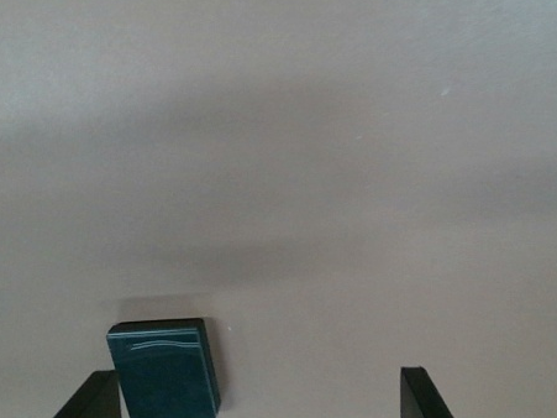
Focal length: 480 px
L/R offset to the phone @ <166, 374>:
3.2 in left
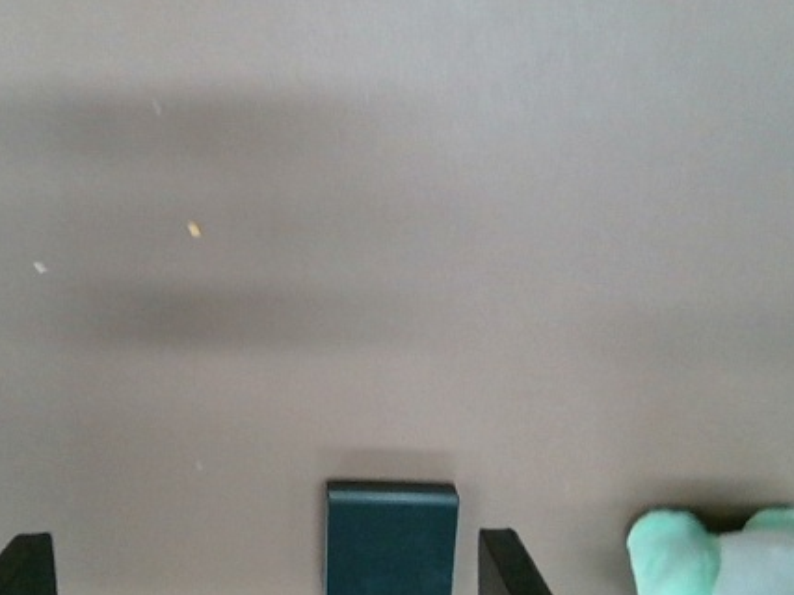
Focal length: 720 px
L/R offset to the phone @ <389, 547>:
2.1 in right
